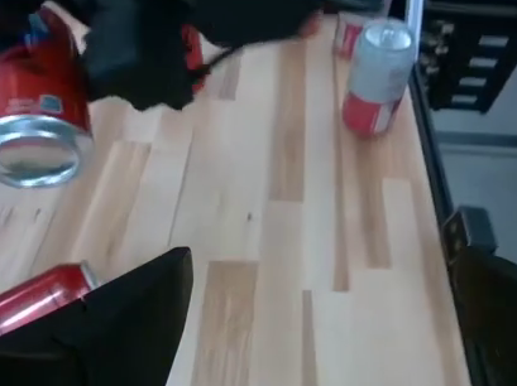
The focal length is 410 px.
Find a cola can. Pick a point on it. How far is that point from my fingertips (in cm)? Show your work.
Where the fingertips would meet: at (324, 265), depth ≈ 11.0 cm
Cola can: at (382, 62), depth ≈ 42.1 cm
Forward = object depth - fingertip depth = 42.1 - 11.0 = 31.1 cm
Right of the fingertips ≈ 8.8 cm
Down from the fingertips ≈ -15.5 cm
Total distance = sqrt(forward^2 + right^2 + down^2) = sqrt(31.1^2 + 8.8^2 + (-15.5)^2) = 35.8 cm
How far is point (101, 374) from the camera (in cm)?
6.4
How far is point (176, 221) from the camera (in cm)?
41.4
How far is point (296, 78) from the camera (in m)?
0.56
